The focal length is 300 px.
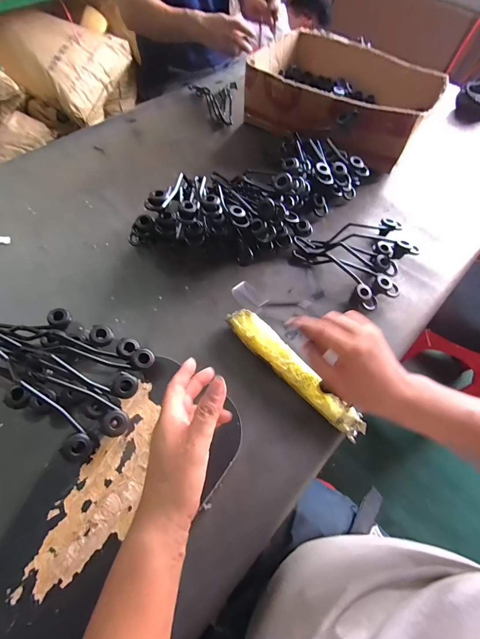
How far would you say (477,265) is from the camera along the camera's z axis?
84.6 centimetres

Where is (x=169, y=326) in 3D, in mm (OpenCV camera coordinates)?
(-119, 11, 501)

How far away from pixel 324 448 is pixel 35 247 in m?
0.63

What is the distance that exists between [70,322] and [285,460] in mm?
402

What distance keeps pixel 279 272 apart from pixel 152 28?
846mm

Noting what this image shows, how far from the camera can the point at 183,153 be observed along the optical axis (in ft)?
2.41

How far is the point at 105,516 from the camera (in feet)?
1.19

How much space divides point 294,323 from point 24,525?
392 mm

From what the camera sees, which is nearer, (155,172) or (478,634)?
(478,634)

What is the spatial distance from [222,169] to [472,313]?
806 millimetres

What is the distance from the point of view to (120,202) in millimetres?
645

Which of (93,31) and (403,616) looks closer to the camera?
(403,616)

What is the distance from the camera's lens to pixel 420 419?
325 millimetres

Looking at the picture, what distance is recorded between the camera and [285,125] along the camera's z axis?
0.74 meters

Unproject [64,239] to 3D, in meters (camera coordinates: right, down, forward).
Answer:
(-0.349, -0.160, 0.591)

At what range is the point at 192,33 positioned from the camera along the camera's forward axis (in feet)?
2.68

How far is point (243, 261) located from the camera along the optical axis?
1.771 feet

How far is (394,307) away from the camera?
1.735 feet

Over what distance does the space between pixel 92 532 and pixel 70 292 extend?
37.2 centimetres

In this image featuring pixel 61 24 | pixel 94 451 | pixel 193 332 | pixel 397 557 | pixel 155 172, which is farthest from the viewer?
pixel 61 24

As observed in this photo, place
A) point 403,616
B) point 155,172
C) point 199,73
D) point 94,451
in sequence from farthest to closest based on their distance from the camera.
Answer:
point 199,73 → point 155,172 → point 94,451 → point 403,616

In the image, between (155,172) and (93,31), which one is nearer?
(155,172)

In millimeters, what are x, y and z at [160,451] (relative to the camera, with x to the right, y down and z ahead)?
(-72, 120, 270)
